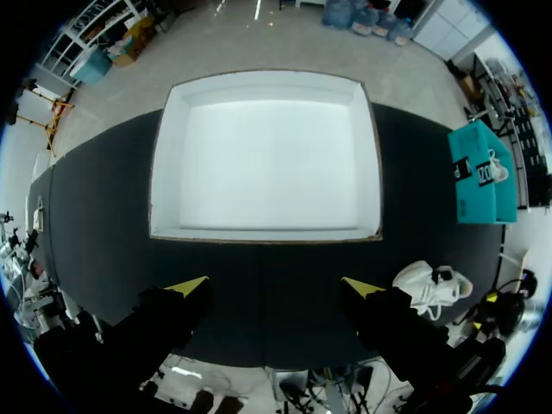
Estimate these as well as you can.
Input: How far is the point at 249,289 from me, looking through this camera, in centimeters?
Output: Around 35.1 centimeters.
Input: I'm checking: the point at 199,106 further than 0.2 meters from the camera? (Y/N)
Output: Y.
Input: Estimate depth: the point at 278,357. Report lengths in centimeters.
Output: 35.1 centimeters from the camera.
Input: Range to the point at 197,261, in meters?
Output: The point at 197,261 sits about 0.350 meters away.
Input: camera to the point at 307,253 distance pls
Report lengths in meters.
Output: The depth is 0.350 meters.
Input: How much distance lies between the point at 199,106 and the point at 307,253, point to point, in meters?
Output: approx 0.406 meters
